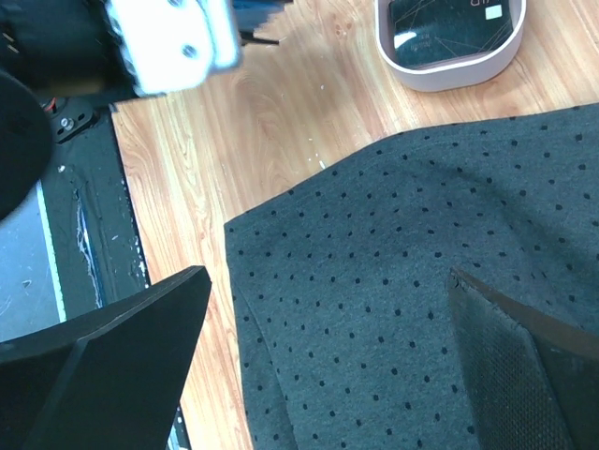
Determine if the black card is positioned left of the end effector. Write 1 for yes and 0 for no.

0

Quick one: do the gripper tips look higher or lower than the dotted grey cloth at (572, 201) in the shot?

lower

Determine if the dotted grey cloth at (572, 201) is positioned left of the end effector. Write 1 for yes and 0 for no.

0

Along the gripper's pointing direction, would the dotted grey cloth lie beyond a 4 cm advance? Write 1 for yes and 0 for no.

1

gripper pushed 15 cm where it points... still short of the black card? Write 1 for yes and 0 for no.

1

